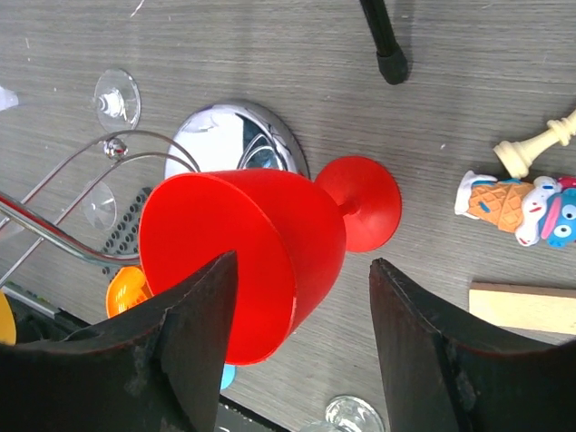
Q: I'm aiming for the wooden block: left or right from here?
A: Right.
Q: How much does the wrist need to advance for the fingertips to be even with the wooden block, in millimeters?
A: Looks like 31 mm.
